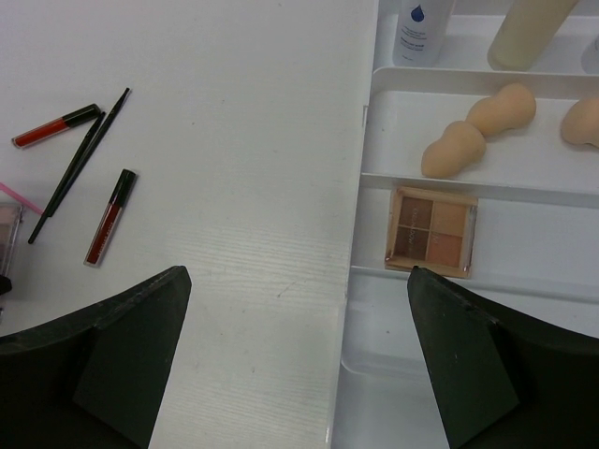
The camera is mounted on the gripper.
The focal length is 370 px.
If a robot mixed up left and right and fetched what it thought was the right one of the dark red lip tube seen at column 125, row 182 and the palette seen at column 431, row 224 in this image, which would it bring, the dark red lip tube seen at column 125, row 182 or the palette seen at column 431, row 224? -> the dark red lip tube
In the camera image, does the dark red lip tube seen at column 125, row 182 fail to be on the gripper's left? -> no
